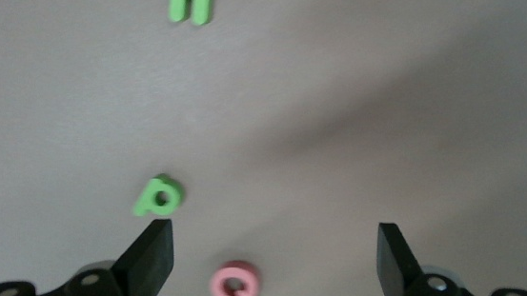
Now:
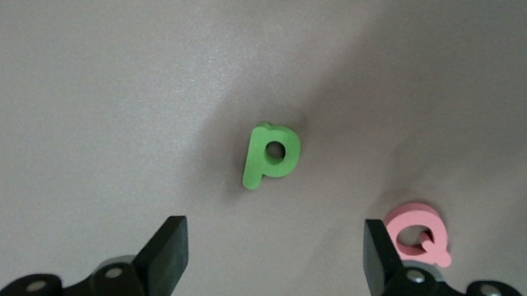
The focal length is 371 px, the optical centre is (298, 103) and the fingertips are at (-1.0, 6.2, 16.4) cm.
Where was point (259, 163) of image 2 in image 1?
[147, 201]
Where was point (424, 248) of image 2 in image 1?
[240, 295]
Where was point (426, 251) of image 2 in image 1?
out of view
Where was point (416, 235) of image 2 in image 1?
[237, 284]
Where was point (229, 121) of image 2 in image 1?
[139, 165]
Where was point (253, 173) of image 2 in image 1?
[141, 206]
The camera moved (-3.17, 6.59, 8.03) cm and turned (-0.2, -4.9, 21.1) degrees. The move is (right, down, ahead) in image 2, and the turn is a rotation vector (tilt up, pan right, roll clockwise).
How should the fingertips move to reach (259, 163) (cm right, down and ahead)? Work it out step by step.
Same point in image 1: (147, 201)
Lens distortion: small
With the camera's turn undone = (147, 201) rotated by (0.2, 4.9, -21.1) degrees = (226, 238)
Disparity in y = 238 − 163 = 75 px
Pixels from centre = 238 − 103 = 135 px
Depth = (focal length × move down − pixels from centre × move ahead) ÷ disparity = (371 × 6.59 − 135 × 8.03) ÷ 75 = (2444.89 − 1084.05) ÷ 75 = 1360.84 ÷ 75 = 18.1 cm
Right of the camera = (x − centre x) × depth ÷ focal length = (259 − 298) × 18.1 ÷ 371 = -1.9 cm
Down from the camera = (y − centre y) × depth ÷ focal length = (163 − 103) × 18.1 ÷ 371 = 2.9 cm
From the fingertips = (right, down, depth) − fingertips = (-1.9, 2.9, 18.1) − (-1.0, 6.2, 16.4) = (-0.9, -3.3, 1.7) cm
Between the fingers? no
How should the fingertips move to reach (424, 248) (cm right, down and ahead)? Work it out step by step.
Same point in image 1: (240, 295)
Lens distortion: small
With the camera's turn undone = (240, 295) rotated by (0.2, 4.9, -21.1) degrees = (344, 295)
Disparity in x = 344 − 424 = -80 px
Pixels from centre = 344 − 298 = 46 px
Depth = (focal length × move right − pixels from centre × move ahead) ÷ disparity = (371 × (-3.17) − 46 × 8.03) ÷ (-80) = (-1176.07 − 369.38) ÷ (-80) = -1545.45 ÷ (-80) = 19.3 cm
Right of the camera ≈ 6.7 cm
Down from the camera ≈ 7.7 cm
From the fingertips = (right, down, depth) − fingertips = (6.7, 7.7, 19.3) − (-1.0, 6.2, 16.4) = (7.7, 1.5, 2.9) cm
Between the fingers? no
